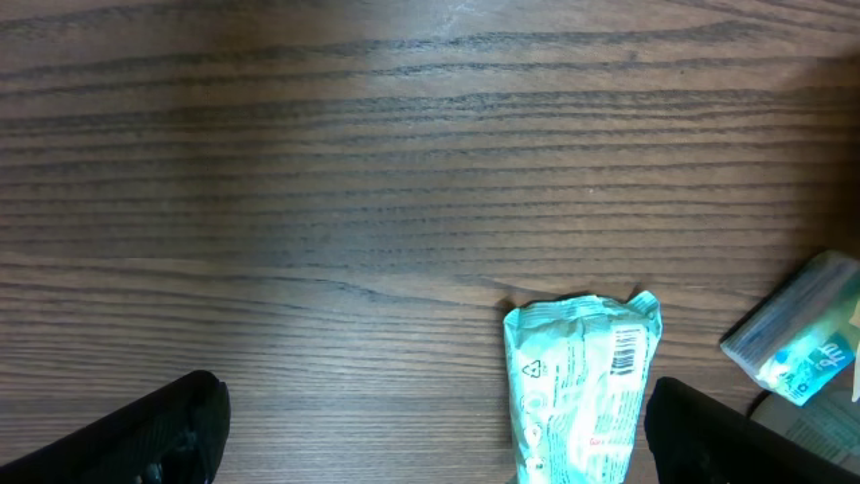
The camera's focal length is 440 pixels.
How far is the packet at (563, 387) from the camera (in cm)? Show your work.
Physical size ≈ 6.9 cm
Endpoints: (508, 391), (645, 383)
Apparent size = sqrt((645 - 508)^2 + (391 - 383)^2) = 137 px
Depth = focal length * physical size / apparent size = 440 * 6.9 / 137 = 22.2 cm
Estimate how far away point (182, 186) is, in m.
0.162
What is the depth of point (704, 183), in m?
0.197
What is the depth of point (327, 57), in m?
0.151
